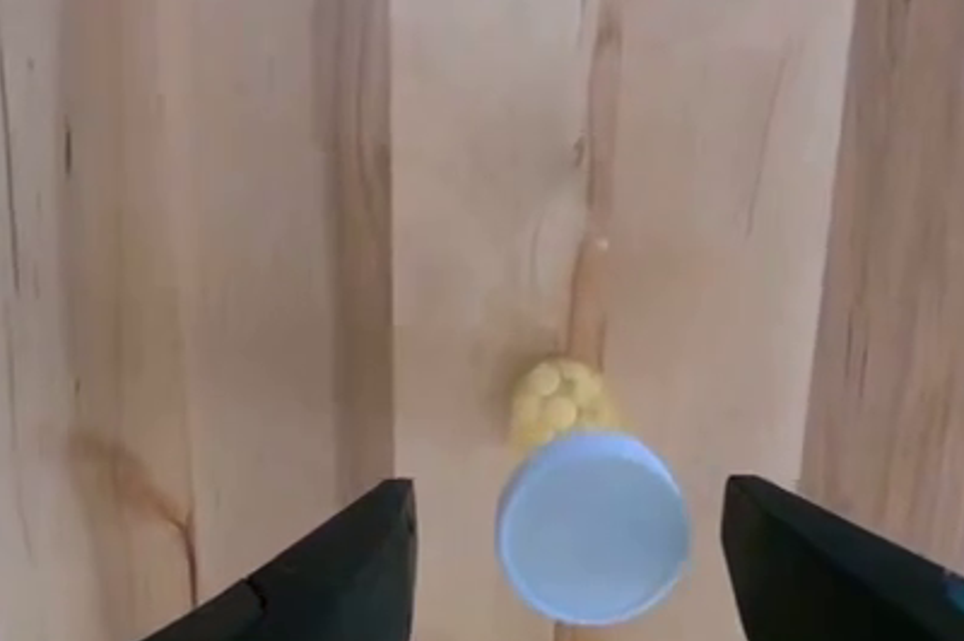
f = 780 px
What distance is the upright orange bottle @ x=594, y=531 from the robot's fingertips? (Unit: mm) 4 mm, roughly.
